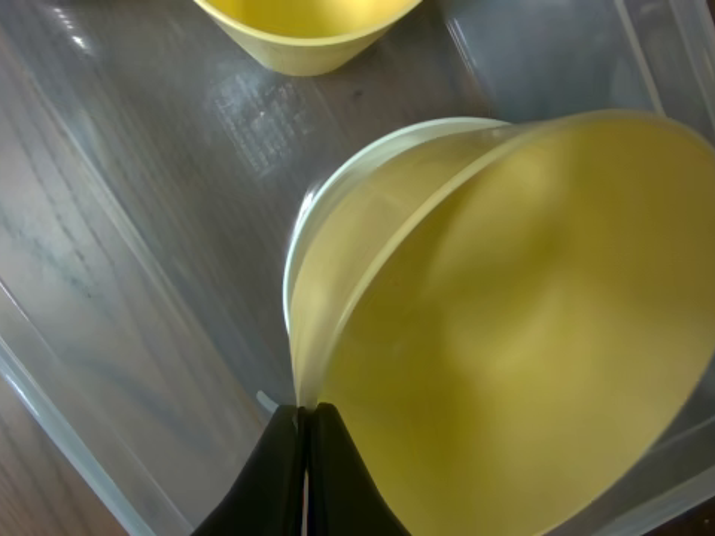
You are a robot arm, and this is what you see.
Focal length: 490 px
Need the left-right offset of the tilted yellow bowl at (529, 328) wrt the fingertips. I need it in centimetres. Use a full sentence. Answer: Measured left/right from the fingertips, the tilted yellow bowl at (529, 328) sits 7.8 centimeters to the right.
How far forward, along the gripper's axis, is the tilted yellow bowl at (529, 328) from the tips of the jaws in centimetres? Use a full sentence. Answer: The tilted yellow bowl at (529, 328) lies ahead of the gripper tips, along the gripper axis, by 7.0 centimeters.
